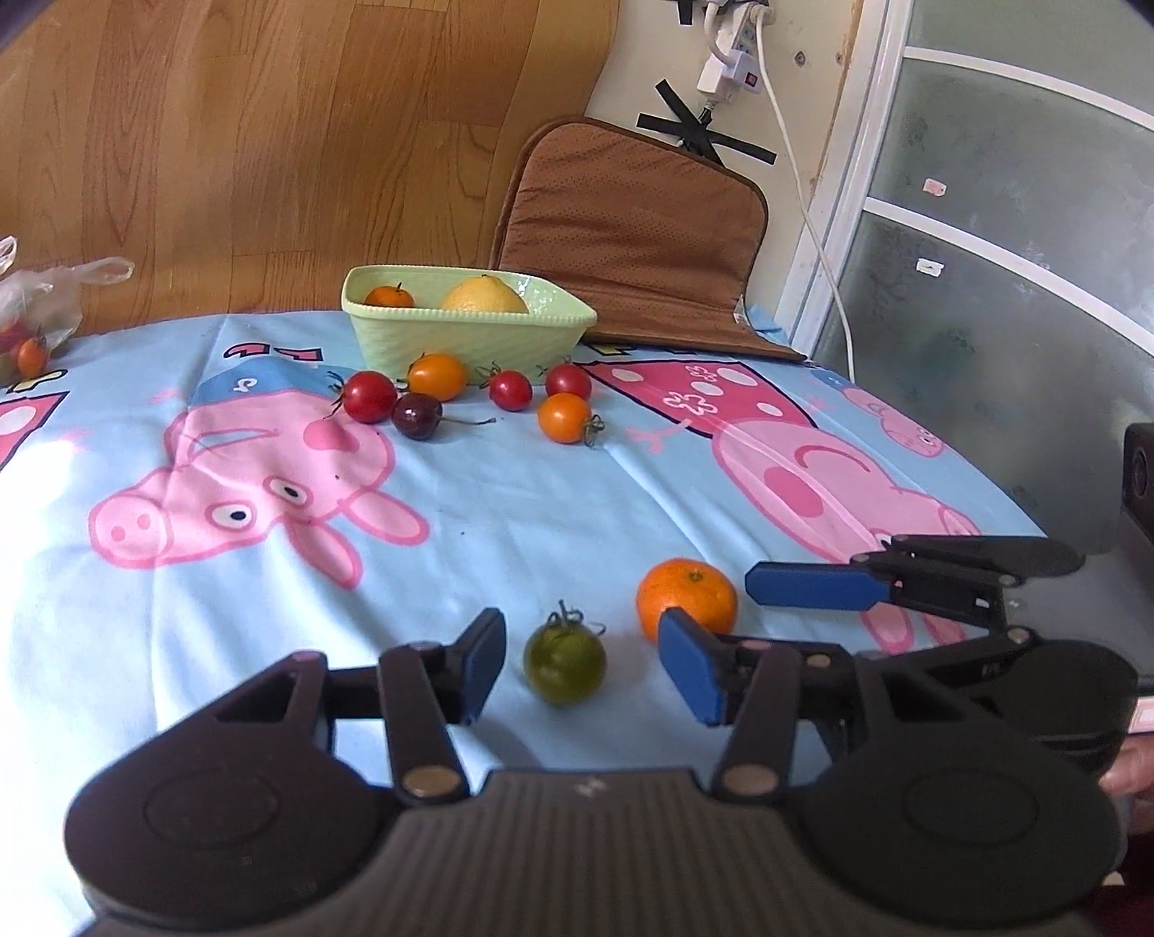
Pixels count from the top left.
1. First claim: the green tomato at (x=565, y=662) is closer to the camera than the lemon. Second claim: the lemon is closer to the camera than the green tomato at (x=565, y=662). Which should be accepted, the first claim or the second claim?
the first claim
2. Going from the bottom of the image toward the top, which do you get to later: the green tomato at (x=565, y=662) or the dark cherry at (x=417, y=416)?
the dark cherry
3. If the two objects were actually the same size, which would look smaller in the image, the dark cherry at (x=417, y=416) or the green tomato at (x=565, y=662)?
the dark cherry
